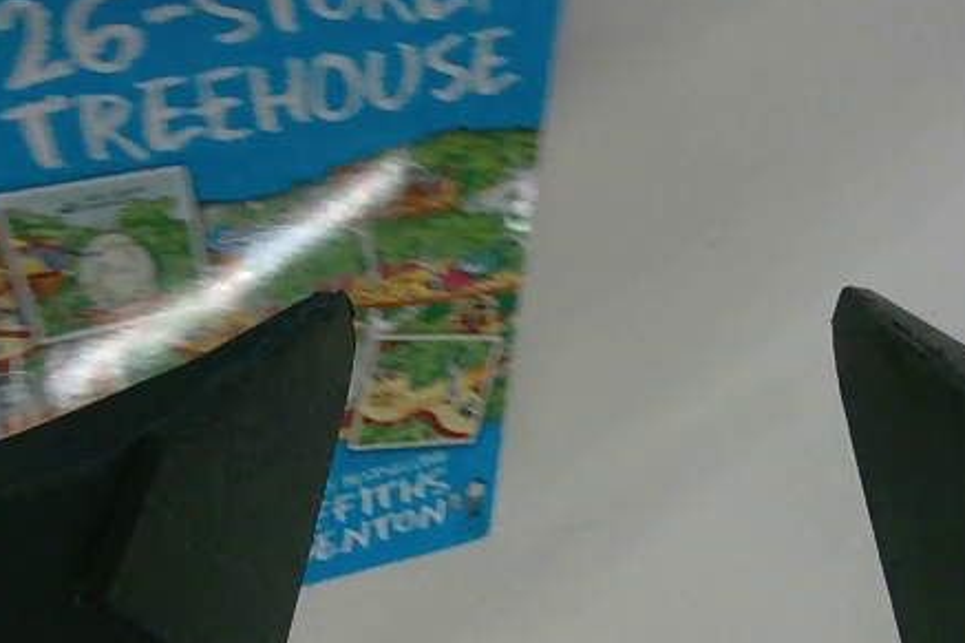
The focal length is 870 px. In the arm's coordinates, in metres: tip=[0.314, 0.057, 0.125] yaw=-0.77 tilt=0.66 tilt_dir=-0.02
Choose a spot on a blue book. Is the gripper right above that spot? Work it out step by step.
Blue book: at (228, 107)
Where the gripper would land: (426, 152)
Error right in the picture: about -0.044 m
Error up in the picture: about 0.020 m
Picture right, in the arm's axes = (cos(yaw), sin(yaw)) = (cos(-0.77), sin(-0.77)) = (0.718, -0.696)
Picture up, in the arm's axes = (-sin(yaw), cos(yaw)) = (0.696, 0.718)
Move = error right * picture right + error up * picture up = -0.044 * (0.718, -0.696) + 0.020 * (0.696, 0.718) = (-0.018, 0.045) m
Target = tip + move = (0.314, 0.057) + (-0.018, 0.045) = (0.296, 0.102) m
Distance to move = sqrt((-0.018)^2 + 0.045^2) = 0.048 m
Lined up (within 0.02 m)? 0.048 >= 0.02, so no
